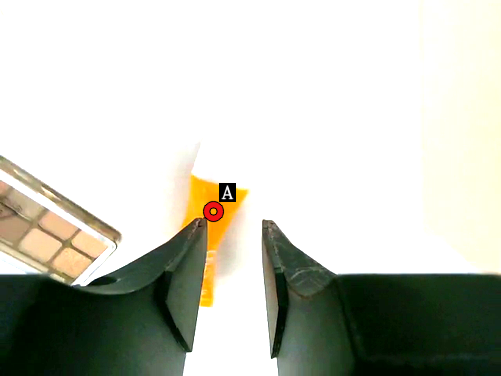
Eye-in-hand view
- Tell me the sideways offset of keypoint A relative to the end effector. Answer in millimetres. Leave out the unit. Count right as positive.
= -14
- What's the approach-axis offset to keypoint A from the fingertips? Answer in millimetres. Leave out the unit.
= 26
